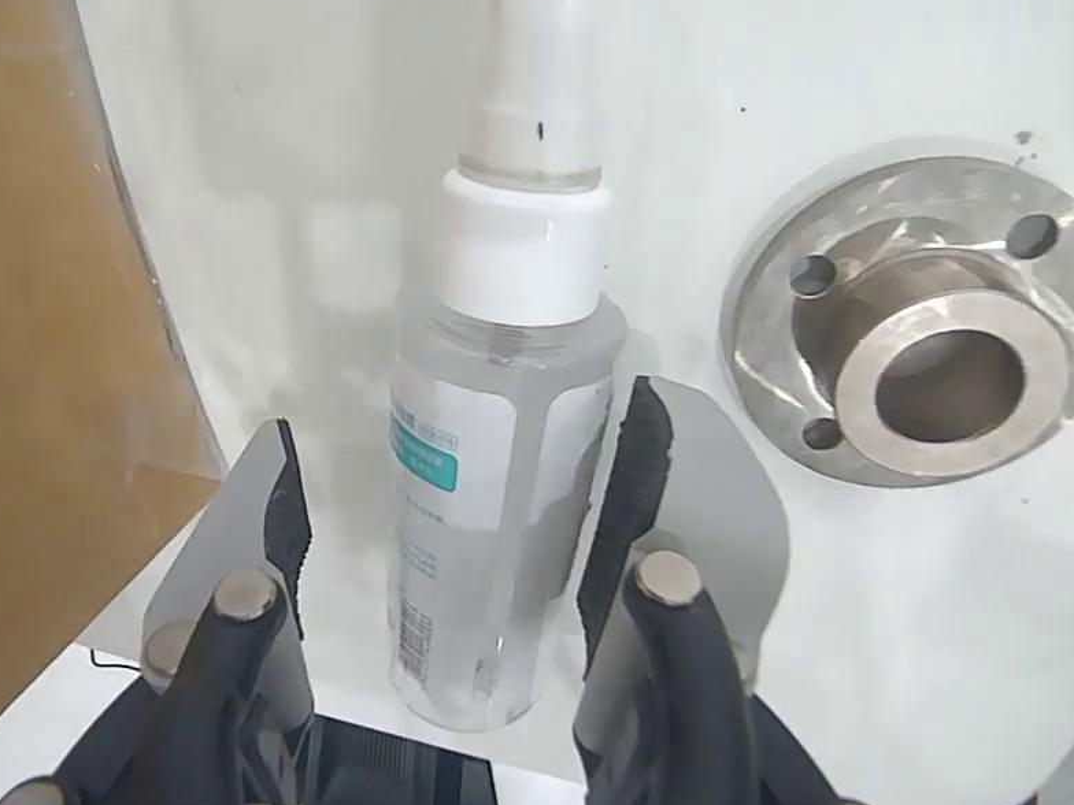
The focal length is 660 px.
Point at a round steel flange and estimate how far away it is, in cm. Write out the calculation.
Pixel: (925, 322)
Edges: (875, 170), (976, 473)
Apparent span = sqrt((976 - 875)^2 + (473 - 170)^2) = 319 px
Physical span: about 5.1 cm
Distance from the camera = focal length * physical span / apparent span = 660 * 5.1 / 319 = 10.6 cm
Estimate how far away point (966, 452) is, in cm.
10.2
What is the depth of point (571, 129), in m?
0.09
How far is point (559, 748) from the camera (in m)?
0.21
